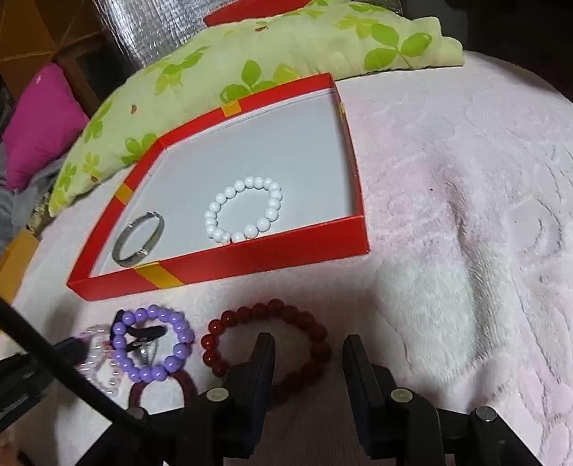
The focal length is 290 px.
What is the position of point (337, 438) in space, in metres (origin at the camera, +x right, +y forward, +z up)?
(0.020, 0.095, -0.086)

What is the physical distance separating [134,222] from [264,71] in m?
0.277

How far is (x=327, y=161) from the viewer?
223 mm

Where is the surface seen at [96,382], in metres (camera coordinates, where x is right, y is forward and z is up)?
(-0.151, 0.161, -0.108)

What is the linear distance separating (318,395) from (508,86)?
41.9cm

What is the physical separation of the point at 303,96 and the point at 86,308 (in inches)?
13.66

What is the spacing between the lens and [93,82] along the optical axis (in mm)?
766

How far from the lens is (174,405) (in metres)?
0.129

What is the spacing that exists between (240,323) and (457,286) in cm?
11.8

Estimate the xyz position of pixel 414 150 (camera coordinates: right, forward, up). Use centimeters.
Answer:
(10.3, 21.1, 7.0)

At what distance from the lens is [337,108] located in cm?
28.7

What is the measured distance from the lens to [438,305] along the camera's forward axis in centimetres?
12.0

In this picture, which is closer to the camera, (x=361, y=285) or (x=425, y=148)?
(x=361, y=285)

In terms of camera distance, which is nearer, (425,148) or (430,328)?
(430,328)

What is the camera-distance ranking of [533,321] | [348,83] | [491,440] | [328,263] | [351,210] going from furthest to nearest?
[348,83] → [351,210] → [328,263] → [533,321] → [491,440]

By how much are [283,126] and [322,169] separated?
0.106 metres

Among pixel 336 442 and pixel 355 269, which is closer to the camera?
pixel 336 442

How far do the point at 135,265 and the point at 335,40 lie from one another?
37.9 centimetres

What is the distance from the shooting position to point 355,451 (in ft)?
0.292

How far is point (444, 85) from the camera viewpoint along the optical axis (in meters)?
0.288

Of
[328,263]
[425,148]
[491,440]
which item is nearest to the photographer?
[491,440]

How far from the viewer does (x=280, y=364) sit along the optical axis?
12.8 centimetres

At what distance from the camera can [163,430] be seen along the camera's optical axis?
2.37 inches
